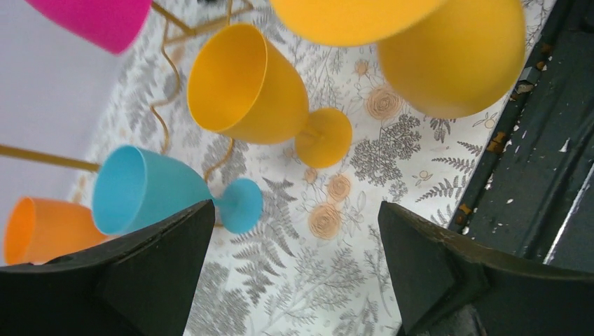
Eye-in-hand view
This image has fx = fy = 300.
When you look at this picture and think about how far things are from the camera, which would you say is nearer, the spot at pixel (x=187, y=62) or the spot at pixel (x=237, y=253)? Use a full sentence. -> Of the spot at pixel (x=237, y=253) and the spot at pixel (x=187, y=62), the one nearer the lens is the spot at pixel (x=237, y=253).
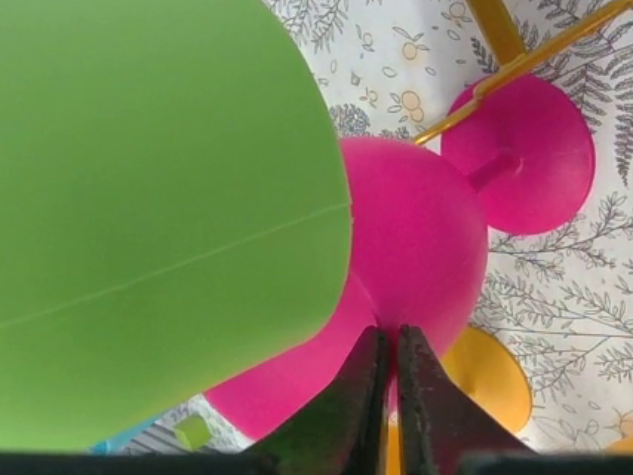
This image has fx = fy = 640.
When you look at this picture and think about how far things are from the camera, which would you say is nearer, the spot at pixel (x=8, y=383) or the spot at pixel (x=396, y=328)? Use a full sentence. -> Of the spot at pixel (x=396, y=328) and the spot at pixel (x=8, y=383), the one nearer the lens is the spot at pixel (x=8, y=383).
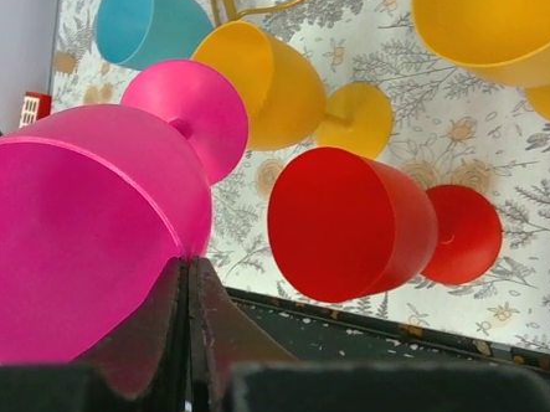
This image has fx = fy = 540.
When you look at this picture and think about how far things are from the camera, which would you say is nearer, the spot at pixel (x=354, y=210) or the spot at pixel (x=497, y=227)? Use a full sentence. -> Of the spot at pixel (x=497, y=227) and the spot at pixel (x=354, y=210), the one nearer the lens is the spot at pixel (x=354, y=210).
